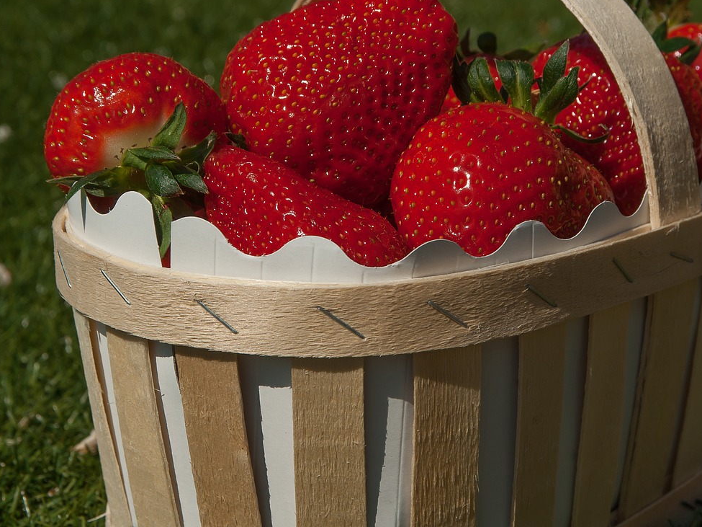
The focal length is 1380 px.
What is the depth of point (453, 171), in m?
0.315
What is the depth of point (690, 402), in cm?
36.9
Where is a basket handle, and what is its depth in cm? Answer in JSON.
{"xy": [596, 21], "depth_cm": 32.3}
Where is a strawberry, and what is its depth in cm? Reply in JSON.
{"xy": [343, 83], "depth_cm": 33.6}
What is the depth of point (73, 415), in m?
0.424
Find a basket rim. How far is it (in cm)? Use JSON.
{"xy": [412, 300], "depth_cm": 29.8}
